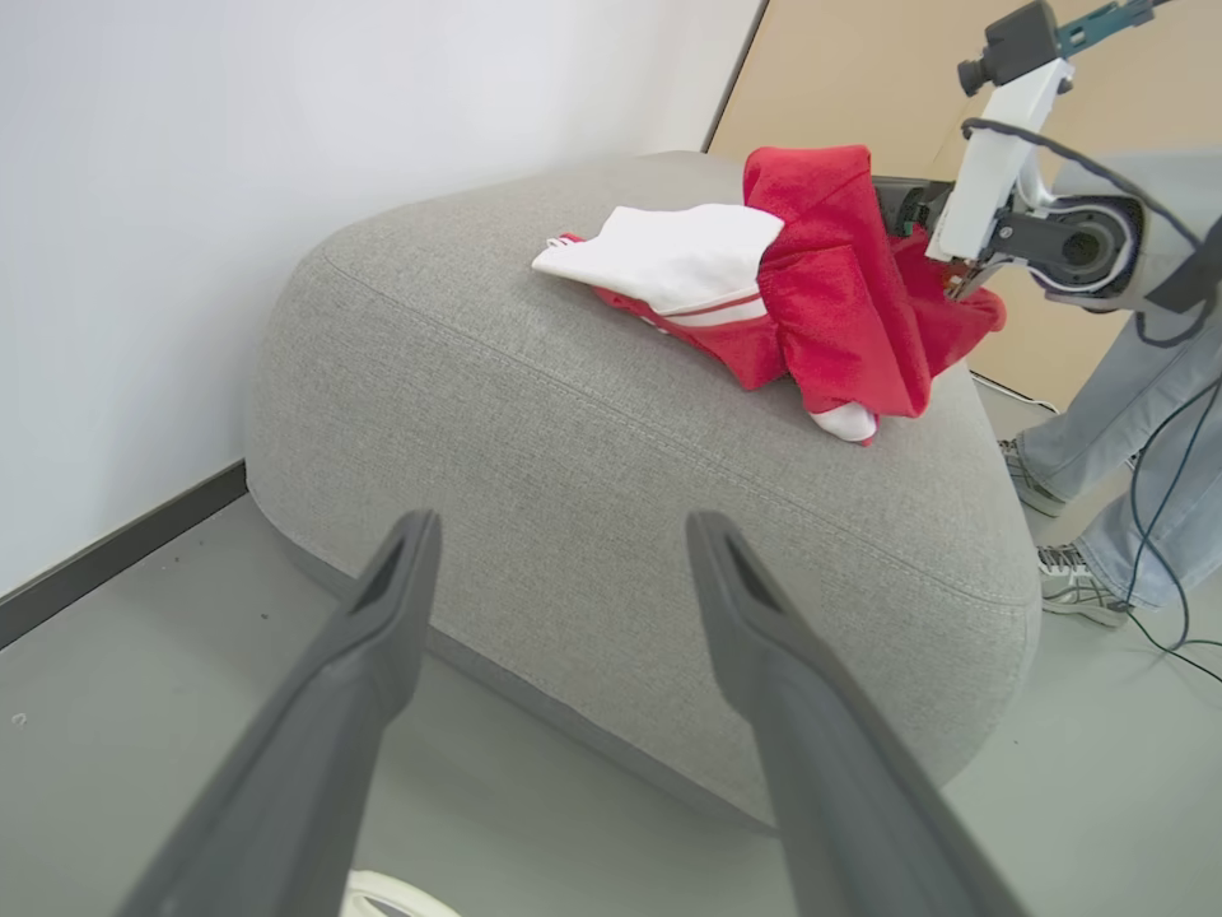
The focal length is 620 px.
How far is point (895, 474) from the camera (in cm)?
36.0
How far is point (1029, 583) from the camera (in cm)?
35.6
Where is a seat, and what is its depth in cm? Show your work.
Pixel: (588, 483)
Edge pixels: (338, 231), (1008, 706)
Span in the image = sqrt((1008 - 338)^2 + (706 - 231)^2) = 821 px
Physical span ≈ 51.0 cm
Distance = focal length * physical span / span in the image = 620 * 51.0 / 821 = 38.5 cm
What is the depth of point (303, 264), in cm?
41.8
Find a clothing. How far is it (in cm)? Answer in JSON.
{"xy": [845, 294], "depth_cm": 33.0}
